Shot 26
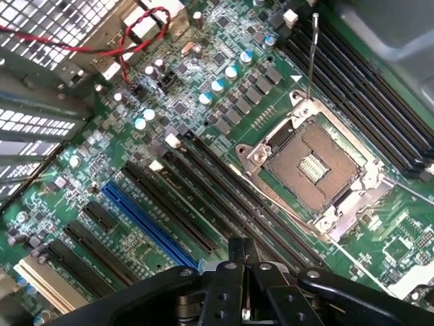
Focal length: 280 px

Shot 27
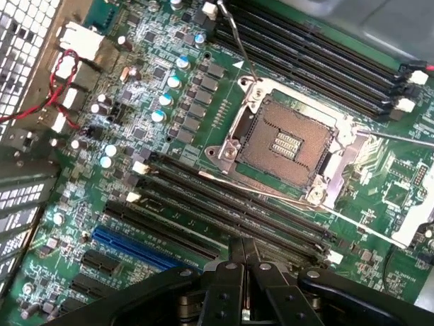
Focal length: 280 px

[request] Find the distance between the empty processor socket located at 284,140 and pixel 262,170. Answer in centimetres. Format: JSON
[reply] {"answer_cm": 2.7}
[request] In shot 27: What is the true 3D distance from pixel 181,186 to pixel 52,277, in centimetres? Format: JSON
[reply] {"answer_cm": 12.2}
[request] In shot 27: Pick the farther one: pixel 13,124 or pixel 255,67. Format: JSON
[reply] {"answer": "pixel 255,67"}
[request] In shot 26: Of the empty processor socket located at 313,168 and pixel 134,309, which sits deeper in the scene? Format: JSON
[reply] {"answer": "empty processor socket located at 313,168"}
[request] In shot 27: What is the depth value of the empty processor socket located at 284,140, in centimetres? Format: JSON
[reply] {"answer_cm": 20.4}
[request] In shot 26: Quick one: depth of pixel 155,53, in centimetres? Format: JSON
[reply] {"answer_cm": 20.5}
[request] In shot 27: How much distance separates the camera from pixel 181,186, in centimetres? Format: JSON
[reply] {"answer_cm": 20.2}
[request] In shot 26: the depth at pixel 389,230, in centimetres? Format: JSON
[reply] {"answer_cm": 20.9}
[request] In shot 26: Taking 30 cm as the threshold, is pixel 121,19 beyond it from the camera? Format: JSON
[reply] {"answer": false}
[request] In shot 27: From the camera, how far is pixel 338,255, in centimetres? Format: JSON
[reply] {"answer_cm": 18.9}
